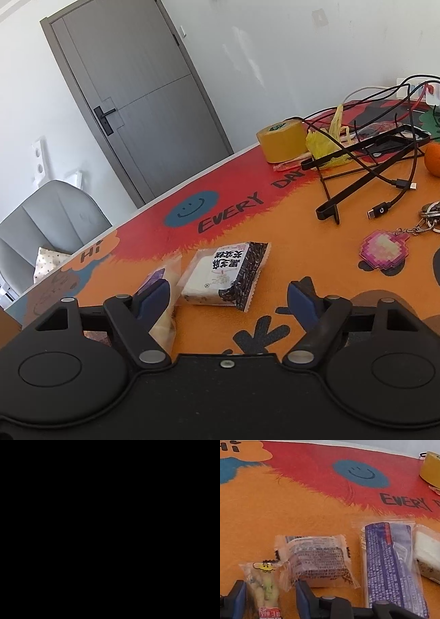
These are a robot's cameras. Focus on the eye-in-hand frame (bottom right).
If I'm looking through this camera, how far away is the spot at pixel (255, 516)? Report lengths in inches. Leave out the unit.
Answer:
8.9
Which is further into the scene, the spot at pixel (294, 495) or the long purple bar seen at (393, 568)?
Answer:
spot at pixel (294, 495)
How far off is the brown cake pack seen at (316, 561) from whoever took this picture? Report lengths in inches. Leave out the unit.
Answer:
6.7
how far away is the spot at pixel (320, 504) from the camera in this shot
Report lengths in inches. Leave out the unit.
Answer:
10.7
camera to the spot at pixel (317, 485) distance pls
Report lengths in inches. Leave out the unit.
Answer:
12.0
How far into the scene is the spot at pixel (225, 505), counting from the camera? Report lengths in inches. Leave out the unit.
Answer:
8.8
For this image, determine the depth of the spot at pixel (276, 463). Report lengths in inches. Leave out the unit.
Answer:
12.7
